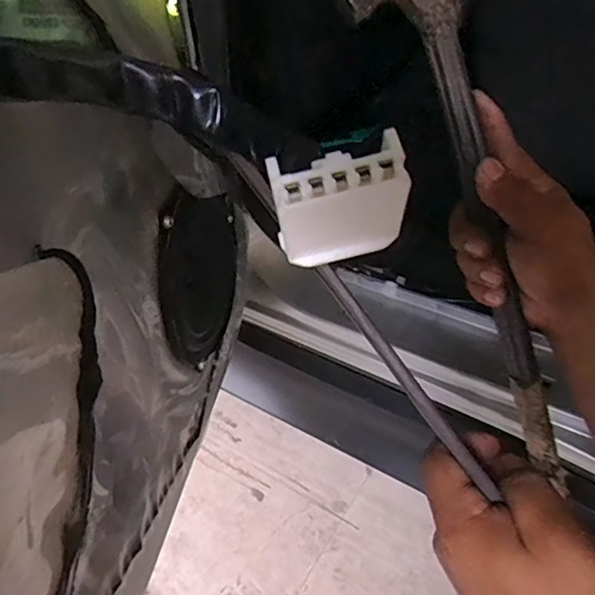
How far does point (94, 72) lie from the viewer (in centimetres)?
14.8

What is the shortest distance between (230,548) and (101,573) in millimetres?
633

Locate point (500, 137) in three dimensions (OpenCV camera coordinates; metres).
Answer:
(0.136, -0.107, 0.352)

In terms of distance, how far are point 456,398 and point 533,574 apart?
318mm

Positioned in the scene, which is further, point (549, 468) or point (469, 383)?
point (469, 383)

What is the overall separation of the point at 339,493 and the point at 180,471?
60.6 centimetres

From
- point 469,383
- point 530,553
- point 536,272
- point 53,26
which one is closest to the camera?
point 53,26

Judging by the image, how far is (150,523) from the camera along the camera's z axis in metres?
0.36

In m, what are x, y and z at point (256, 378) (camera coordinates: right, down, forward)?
(-0.053, 0.105, 0.687)

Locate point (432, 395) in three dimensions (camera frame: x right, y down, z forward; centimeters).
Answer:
(14.6, 10.6, 57.1)

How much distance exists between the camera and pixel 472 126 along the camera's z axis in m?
0.35

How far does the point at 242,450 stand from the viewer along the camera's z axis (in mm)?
1025

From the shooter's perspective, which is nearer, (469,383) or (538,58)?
(538,58)

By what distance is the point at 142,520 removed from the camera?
35.3 cm

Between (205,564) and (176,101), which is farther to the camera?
(205,564)

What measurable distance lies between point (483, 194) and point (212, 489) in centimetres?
79.4

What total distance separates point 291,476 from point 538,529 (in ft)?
2.54

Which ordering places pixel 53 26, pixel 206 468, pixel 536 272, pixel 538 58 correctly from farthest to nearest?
1. pixel 206 468
2. pixel 538 58
3. pixel 536 272
4. pixel 53 26

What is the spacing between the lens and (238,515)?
0.93m

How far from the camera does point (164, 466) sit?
0.39 metres

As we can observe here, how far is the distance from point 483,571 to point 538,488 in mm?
50

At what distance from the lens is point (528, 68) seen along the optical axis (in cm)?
40.8

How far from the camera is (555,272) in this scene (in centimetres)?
34.3
